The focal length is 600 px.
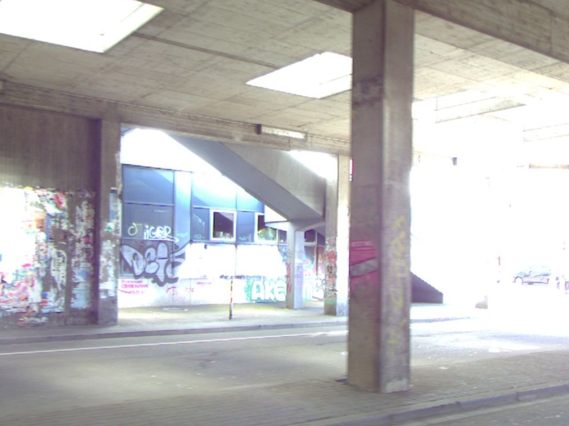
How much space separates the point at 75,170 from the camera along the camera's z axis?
1283cm

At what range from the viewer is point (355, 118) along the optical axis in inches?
267

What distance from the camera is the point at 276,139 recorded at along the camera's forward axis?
53.1 ft

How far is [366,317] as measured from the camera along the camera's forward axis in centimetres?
653

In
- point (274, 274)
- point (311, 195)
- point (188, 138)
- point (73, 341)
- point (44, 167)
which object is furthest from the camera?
point (274, 274)

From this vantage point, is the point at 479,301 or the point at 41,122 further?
the point at 479,301

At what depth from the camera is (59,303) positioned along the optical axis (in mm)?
12416

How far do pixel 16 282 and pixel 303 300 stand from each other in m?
10.6

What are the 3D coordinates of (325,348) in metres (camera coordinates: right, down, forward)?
(0.70, 2.24, 10.32)

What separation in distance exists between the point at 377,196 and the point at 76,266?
8.40 m

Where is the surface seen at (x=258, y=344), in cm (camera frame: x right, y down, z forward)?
(-47, 225, 1051)

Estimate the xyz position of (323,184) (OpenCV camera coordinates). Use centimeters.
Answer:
(111, -78, 1775)

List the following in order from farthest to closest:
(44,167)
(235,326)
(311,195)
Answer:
(311,195) > (235,326) > (44,167)

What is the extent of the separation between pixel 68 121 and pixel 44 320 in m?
4.23

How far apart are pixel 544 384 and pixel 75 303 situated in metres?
9.32

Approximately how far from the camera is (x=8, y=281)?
11810 millimetres

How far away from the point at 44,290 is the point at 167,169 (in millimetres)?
6778

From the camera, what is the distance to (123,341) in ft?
34.6

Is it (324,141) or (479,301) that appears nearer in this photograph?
(324,141)

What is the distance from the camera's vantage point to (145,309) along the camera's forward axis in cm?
1659

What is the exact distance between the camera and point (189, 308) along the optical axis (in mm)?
17037

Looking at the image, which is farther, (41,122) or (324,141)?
(324,141)

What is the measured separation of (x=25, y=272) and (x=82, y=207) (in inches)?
73.1
